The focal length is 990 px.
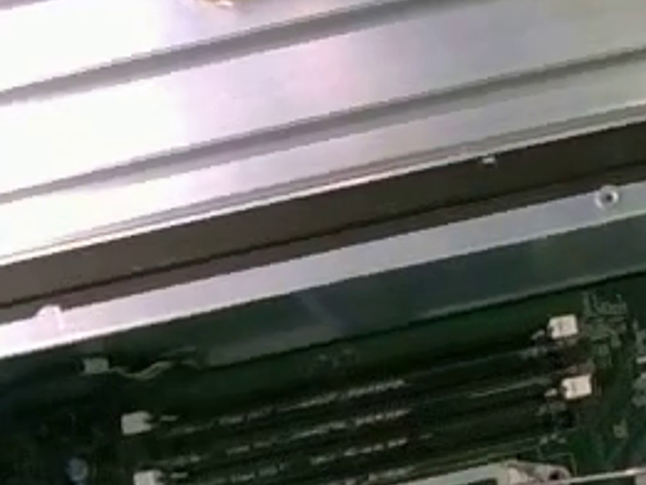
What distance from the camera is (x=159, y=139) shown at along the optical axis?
39.5cm

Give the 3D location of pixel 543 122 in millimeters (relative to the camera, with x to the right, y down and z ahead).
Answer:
(84, -45, 376)

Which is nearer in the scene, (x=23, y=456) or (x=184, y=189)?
(x=23, y=456)

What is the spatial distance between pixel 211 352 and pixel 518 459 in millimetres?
113

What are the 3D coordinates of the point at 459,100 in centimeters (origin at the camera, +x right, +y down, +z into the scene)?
(5.3, -5.4, 38.2)

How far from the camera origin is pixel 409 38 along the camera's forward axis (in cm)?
39.0

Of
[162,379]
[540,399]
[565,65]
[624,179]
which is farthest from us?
[565,65]

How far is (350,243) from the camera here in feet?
0.65

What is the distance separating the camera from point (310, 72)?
39.2 centimetres

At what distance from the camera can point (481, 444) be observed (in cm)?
32.9

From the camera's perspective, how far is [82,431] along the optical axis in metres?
0.35

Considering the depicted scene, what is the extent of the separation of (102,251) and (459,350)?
0.16 m

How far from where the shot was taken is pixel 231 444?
0.34 meters

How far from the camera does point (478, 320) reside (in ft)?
1.11

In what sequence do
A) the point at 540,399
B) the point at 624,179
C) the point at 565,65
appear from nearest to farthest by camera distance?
the point at 624,179, the point at 540,399, the point at 565,65

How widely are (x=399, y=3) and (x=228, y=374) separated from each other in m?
0.16

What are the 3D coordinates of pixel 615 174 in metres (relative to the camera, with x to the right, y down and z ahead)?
(0.058, -0.014, 0.195)

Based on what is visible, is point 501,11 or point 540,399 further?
point 501,11

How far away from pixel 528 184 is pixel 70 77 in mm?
255

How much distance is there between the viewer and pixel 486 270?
0.28m

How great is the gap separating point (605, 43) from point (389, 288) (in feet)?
0.53
